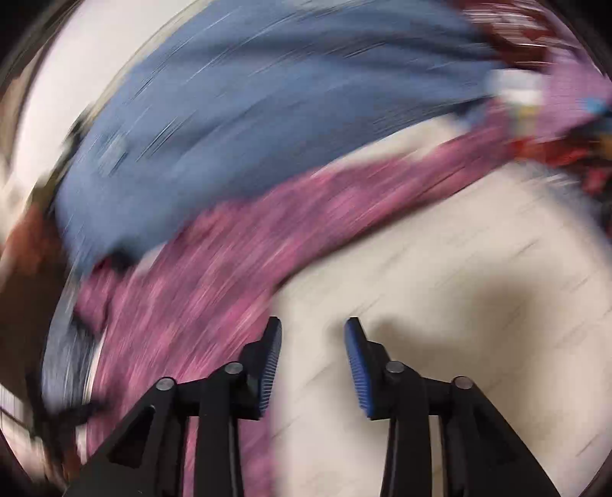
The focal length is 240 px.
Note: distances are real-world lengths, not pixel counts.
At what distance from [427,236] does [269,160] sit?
25.2cm

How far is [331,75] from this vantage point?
245mm

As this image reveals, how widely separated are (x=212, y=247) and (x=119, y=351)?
0.244 m

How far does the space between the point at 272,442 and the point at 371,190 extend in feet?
0.735

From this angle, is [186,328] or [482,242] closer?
[482,242]

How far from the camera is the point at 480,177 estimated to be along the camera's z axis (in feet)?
0.576

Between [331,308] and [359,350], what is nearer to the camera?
[359,350]

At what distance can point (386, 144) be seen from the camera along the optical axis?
274mm

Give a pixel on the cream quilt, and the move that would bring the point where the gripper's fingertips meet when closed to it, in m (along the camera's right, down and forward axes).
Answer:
[478, 306], offset (0.105, -0.008, -0.012)

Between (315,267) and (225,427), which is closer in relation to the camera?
(225,427)

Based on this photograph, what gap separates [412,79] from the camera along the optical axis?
0.226 m

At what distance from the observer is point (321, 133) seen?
0.294m

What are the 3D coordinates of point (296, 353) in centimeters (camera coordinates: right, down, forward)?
(-1.0, 6.7, 16.1)

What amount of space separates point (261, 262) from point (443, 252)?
0.533 ft

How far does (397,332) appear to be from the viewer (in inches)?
5.38

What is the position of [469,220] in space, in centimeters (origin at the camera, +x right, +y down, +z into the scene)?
(13.0, -3.2, 15.8)

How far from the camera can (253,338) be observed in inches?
6.67

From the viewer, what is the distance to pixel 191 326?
8.33 inches
